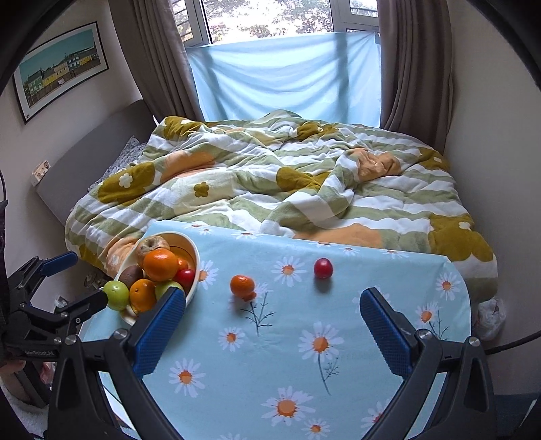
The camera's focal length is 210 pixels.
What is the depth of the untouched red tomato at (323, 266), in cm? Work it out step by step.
True size ≈ 3.3 cm
Endpoints: (323, 258), (323, 279)
Size in pixels = 279 − 258 = 21 px
Depth = focal length × true size ÷ size in pixels = 210 × 3.3 ÷ 21 = 33.0 cm
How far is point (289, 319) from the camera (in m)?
0.29
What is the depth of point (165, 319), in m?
0.09
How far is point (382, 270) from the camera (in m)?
0.31
